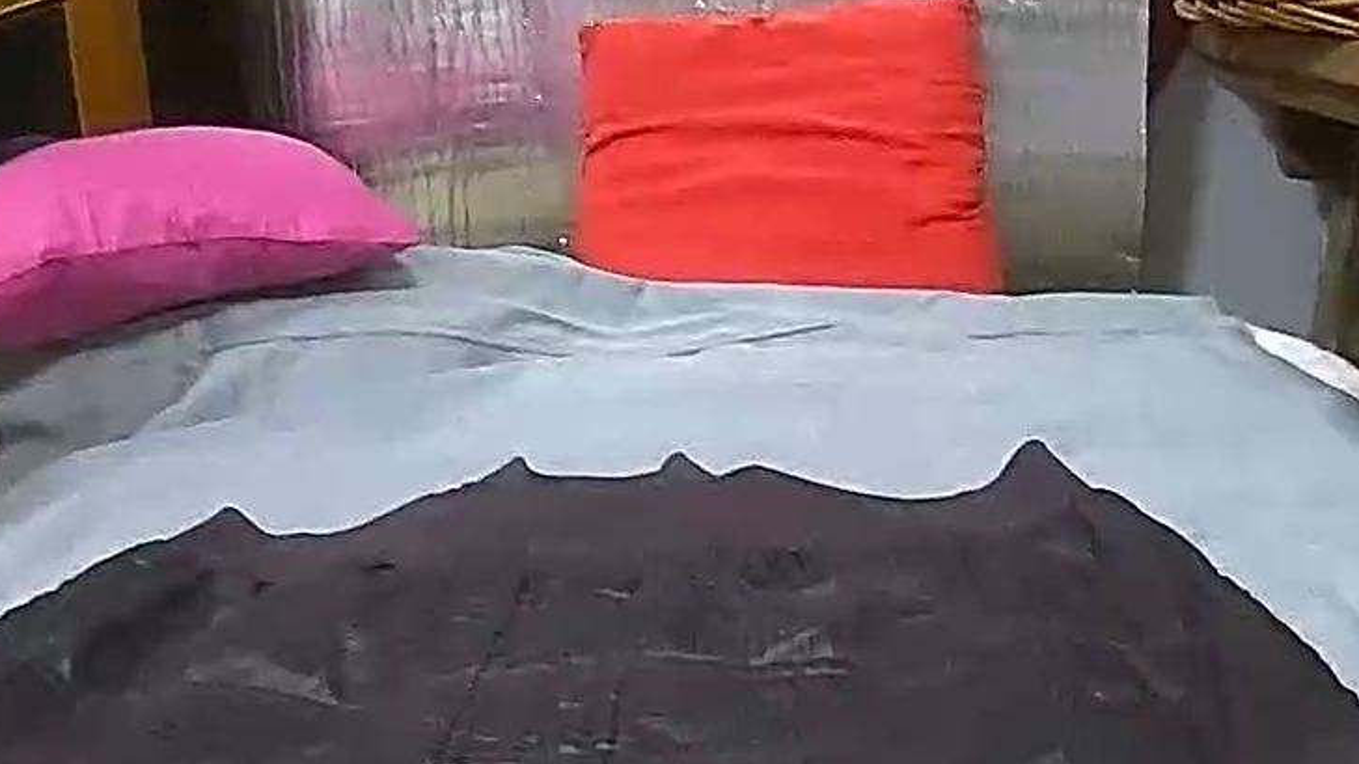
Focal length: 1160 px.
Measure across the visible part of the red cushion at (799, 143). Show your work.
True size ~ 37.9 cm
Edge pixels: (584, 143), (983, 143)
Size in the image = 983 - 584 = 399 px
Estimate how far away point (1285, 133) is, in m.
1.050
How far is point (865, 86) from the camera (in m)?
1.006
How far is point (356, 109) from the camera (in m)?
1.175
